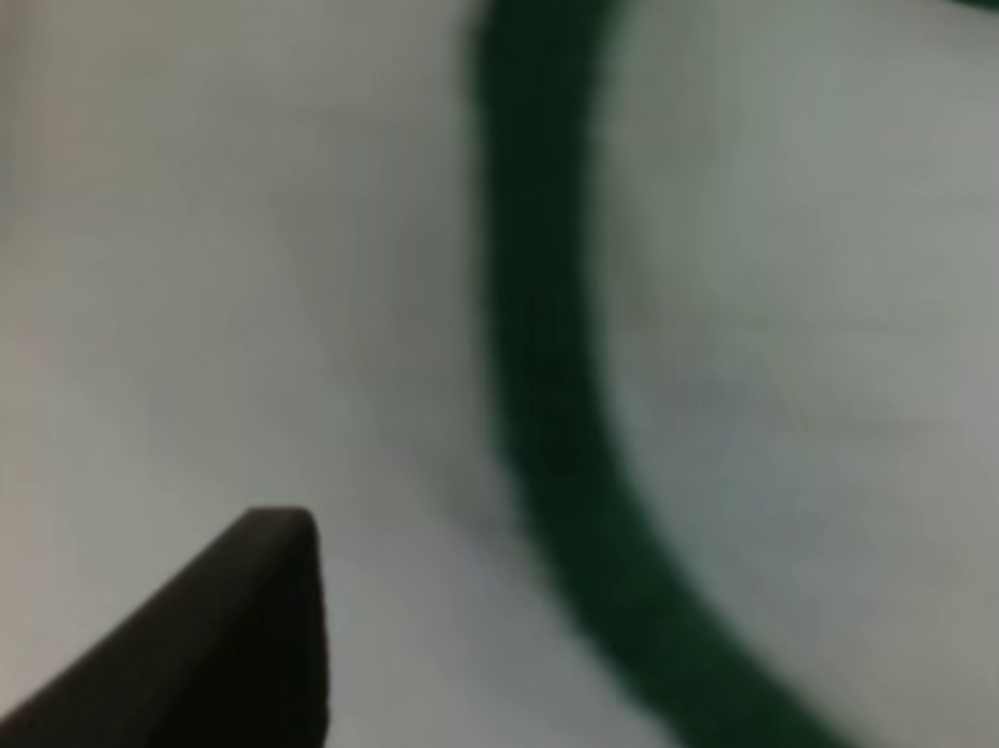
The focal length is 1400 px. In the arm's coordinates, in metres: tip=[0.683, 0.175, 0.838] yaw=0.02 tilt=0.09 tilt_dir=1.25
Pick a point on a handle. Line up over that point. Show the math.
Handle: pixel (550, 282)
Spot straight below the gripper: (625, 242)
Offset right in the image ~ -0.012 m
Offset up in the image ~ -0.007 m
Image right, in the arm's axes = (cos(yaw), sin(yaw)) = (cos(0.02), sin(0.02)) = (1.000, 0.020)
Image up, in the arm's axes = (-sin(yaw), cos(yaw)) = (-0.020, 1.000)
Move = offset right * image right + offset up * image up = -0.012 * (1.000, 0.020) + (-0.007) * (-0.020, 1.000) = (-0.012, -0.007) m
New position = tip + move = (0.683, 0.175) + (-0.012, -0.007) = (0.671, 0.168) m
Length of the move = sqrt((-0.012)**2 + (-0.007)**2) = 0.014 m
Lined up to begin with (within 0.02 m)? 0.014 < 0.02, so yes
